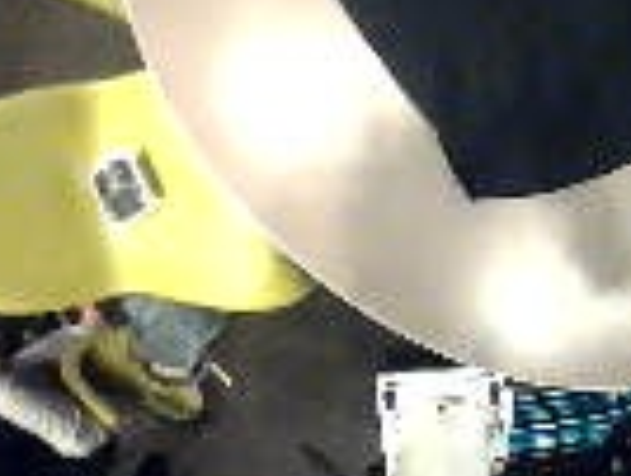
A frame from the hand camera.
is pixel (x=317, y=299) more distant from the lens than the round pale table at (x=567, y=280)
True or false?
True
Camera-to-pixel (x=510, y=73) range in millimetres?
197
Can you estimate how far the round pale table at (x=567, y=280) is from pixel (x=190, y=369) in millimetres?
1301
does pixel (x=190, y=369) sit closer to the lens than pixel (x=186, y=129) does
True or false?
False
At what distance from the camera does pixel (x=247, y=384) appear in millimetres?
1354
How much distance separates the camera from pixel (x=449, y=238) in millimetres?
247
